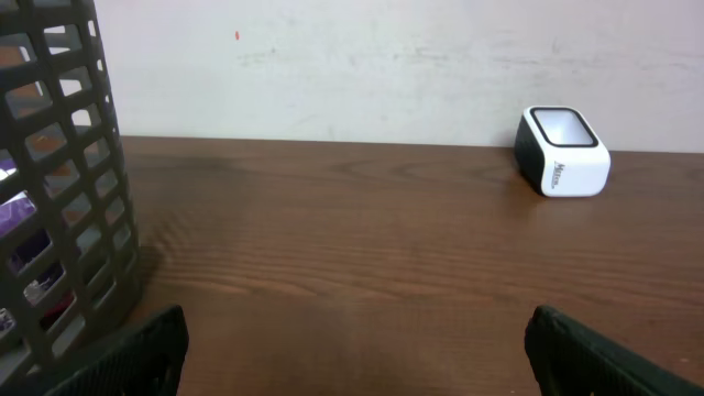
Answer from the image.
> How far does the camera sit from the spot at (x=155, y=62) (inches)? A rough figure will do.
about 22 inches
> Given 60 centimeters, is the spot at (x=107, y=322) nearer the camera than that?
yes
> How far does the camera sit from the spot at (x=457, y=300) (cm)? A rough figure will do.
about 32 centimeters
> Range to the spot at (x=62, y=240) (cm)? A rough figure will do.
about 21 centimeters
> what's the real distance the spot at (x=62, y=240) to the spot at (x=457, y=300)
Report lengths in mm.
about 291 millimeters
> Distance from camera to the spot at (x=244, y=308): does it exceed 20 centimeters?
yes
